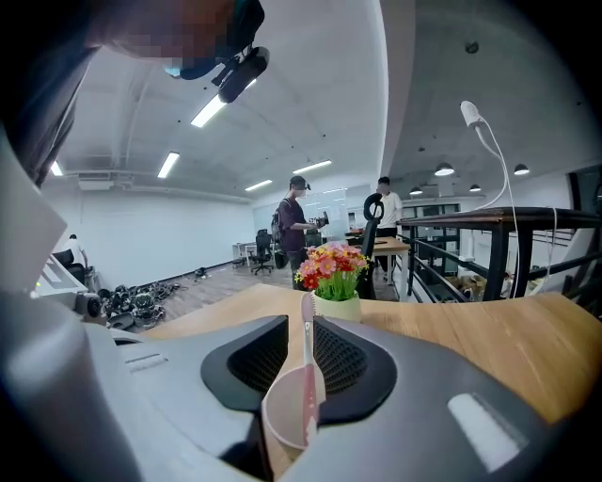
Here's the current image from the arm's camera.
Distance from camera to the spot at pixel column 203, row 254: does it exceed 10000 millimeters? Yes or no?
no
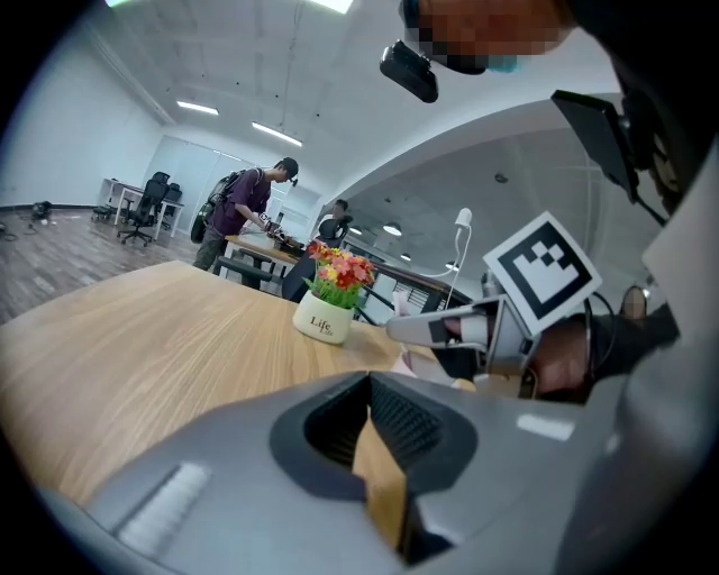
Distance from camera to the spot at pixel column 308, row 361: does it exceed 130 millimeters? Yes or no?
yes
